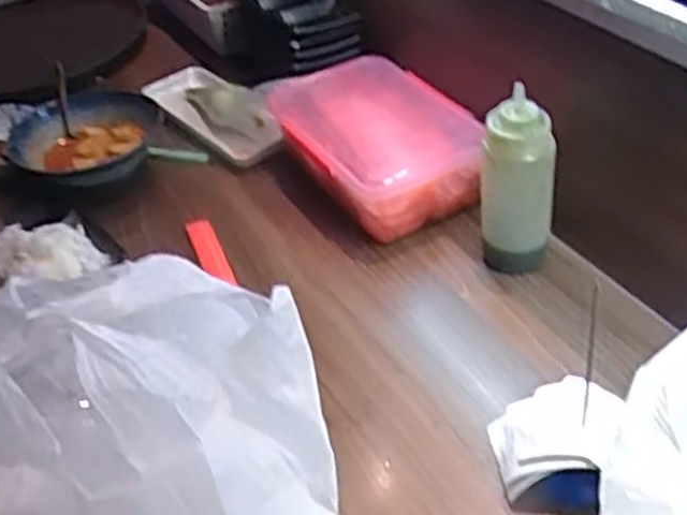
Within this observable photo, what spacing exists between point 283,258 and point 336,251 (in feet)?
0.189

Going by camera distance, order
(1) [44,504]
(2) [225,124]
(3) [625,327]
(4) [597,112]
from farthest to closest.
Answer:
1. (2) [225,124]
2. (4) [597,112]
3. (3) [625,327]
4. (1) [44,504]

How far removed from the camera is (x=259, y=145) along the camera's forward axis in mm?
1056

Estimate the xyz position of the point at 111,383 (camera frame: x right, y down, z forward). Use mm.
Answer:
(-137, 74, 504)

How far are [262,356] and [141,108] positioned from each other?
58.8 cm

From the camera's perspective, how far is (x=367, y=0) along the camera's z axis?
1.102 meters

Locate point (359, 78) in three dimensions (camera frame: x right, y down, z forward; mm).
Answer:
(19, -219, 1037)

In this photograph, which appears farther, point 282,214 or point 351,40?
point 351,40

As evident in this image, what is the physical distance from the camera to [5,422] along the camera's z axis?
0.546 metres

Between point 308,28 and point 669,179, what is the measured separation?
50.1 cm

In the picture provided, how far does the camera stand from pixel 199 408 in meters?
0.523

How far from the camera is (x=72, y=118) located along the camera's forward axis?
104.4 centimetres

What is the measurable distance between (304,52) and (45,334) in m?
0.619

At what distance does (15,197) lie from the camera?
974 millimetres

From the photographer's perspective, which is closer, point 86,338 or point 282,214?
point 86,338

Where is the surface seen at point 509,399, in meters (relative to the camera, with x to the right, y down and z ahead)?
(0.141, 0.121, 0.716)

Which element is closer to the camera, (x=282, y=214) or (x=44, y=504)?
(x=44, y=504)

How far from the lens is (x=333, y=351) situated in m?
0.762

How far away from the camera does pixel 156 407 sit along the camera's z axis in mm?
504

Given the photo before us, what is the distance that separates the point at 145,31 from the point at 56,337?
0.927m

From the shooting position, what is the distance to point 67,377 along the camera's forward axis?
629mm

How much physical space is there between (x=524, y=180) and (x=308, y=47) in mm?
414

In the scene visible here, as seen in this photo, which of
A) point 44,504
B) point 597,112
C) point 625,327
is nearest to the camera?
point 44,504
